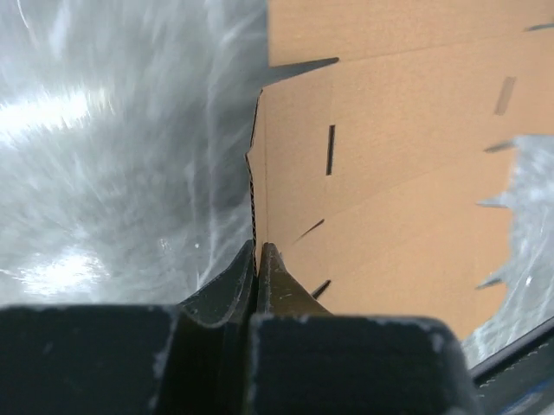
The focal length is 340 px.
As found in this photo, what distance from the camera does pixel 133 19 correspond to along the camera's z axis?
174 mm

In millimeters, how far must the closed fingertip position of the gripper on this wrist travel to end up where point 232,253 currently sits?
80

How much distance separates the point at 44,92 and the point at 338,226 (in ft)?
0.599

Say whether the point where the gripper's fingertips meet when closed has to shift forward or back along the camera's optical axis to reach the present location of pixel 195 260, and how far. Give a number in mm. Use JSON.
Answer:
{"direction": "forward", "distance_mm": 67}

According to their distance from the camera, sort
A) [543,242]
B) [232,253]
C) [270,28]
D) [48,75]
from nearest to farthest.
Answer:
[48,75] → [270,28] → [232,253] → [543,242]

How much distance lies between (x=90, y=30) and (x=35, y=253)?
120 mm

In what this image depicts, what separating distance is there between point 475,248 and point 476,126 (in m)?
0.118

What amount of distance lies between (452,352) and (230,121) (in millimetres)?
192

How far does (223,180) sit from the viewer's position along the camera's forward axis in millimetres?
212

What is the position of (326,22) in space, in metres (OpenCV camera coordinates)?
(0.030, -0.110, 0.197)

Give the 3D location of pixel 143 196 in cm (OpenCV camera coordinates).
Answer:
(-7.7, -0.8, 19.6)

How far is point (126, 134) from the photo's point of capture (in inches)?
7.28

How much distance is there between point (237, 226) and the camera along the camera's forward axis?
0.223 metres

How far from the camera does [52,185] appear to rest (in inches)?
6.96

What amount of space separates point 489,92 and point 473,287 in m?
0.186

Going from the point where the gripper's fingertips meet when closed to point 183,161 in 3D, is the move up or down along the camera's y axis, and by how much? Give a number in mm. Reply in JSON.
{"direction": "up", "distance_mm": 46}

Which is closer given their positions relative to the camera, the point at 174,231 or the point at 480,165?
the point at 174,231

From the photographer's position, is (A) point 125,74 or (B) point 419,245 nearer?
(A) point 125,74

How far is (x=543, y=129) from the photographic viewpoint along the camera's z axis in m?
0.318

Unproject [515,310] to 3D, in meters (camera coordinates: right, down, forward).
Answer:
(0.269, 0.114, 0.376)

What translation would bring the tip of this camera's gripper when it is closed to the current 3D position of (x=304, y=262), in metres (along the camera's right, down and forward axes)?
(0.024, 0.016, 0.070)

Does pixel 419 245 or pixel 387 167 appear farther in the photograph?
pixel 419 245

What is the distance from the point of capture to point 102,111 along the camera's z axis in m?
0.178

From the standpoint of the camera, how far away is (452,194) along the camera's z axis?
286 millimetres

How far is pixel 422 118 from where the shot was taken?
243mm

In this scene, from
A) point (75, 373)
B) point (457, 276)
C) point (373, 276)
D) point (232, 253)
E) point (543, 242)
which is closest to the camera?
point (75, 373)

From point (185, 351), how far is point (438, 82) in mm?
258
